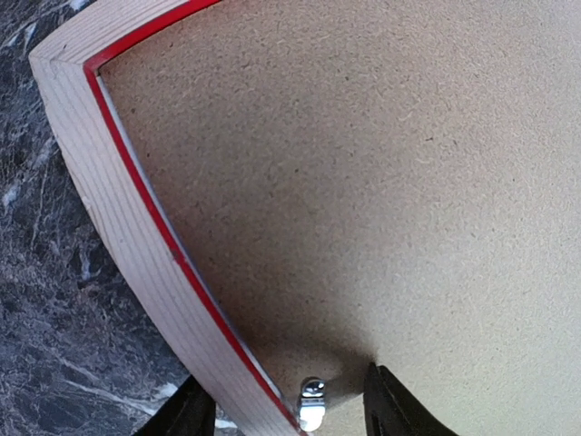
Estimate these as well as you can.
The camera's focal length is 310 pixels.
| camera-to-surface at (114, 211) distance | 0.079m. |
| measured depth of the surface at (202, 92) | 0.080m. |
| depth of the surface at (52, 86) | 0.071m. |
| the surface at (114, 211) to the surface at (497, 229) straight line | 0.125m. |
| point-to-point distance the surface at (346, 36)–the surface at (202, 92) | 0.045m. |
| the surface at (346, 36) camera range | 0.080m. |
